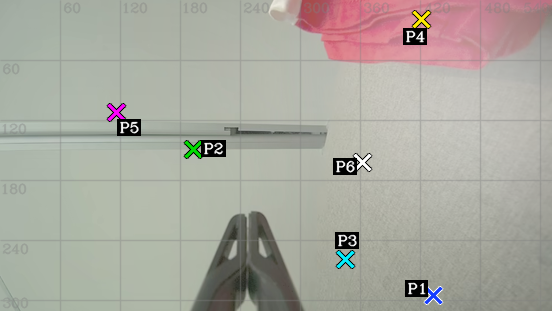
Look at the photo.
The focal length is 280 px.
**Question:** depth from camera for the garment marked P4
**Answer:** 5.4 inches from the camera.

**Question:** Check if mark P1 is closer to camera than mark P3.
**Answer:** Yes

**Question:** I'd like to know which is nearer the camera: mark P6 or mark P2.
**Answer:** Going with mark P6.

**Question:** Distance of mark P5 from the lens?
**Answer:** Around 26.1 inches.

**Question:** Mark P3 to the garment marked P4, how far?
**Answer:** My estimate is 9.4 inches.

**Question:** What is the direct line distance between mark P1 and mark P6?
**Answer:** Somewhere around 5.6 inches.

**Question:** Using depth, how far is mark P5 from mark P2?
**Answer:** 8.0 inches

